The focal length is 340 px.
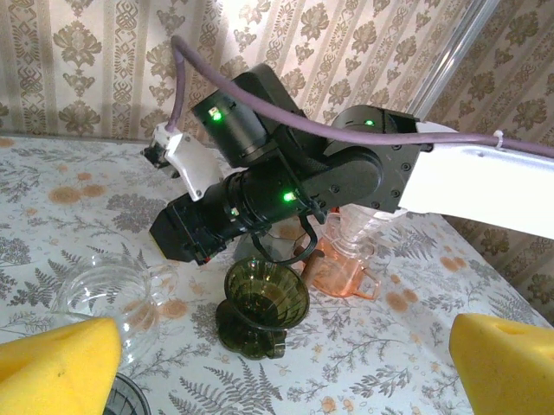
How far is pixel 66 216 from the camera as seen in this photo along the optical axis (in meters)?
0.48

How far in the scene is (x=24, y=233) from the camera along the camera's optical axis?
0.44m

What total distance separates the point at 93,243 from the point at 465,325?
0.49m

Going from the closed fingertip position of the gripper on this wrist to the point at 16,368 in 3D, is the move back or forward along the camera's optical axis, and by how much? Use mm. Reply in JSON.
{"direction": "back", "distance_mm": 25}

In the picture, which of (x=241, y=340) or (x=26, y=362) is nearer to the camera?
(x=26, y=362)

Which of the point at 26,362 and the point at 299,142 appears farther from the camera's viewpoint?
the point at 299,142

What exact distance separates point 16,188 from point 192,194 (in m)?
0.35

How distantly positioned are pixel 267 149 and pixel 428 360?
438 millimetres

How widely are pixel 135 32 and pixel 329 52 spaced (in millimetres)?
405

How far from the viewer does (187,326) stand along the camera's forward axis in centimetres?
42.0

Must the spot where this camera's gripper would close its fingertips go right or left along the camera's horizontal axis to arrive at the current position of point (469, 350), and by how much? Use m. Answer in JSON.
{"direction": "right", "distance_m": 0.047}

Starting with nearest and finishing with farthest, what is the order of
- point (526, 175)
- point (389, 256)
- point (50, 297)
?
point (526, 175)
point (50, 297)
point (389, 256)

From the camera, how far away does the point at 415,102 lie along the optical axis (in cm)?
97.1

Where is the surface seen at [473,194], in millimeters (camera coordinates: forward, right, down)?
(242, 140, -10)

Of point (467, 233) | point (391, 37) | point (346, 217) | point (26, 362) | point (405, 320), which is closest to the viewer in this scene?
point (26, 362)

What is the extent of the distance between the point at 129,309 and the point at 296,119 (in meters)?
0.33

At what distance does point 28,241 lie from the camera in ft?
1.42

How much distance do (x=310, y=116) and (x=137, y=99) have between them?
411mm

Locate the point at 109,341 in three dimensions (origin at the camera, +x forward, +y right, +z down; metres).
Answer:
(0.089, -0.045, 0.035)

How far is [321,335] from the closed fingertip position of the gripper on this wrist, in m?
0.41

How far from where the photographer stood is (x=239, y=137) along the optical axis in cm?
25.5

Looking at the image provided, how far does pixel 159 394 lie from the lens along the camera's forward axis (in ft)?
1.16

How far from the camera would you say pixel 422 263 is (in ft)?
2.27

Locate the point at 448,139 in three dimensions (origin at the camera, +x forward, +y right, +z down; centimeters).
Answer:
(23.3, 11.7, -4.8)

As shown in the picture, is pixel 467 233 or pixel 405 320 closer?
pixel 405 320

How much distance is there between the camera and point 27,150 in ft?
1.82

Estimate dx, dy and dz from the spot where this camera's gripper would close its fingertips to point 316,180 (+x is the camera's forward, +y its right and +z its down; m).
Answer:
(0.151, 0.025, -0.054)
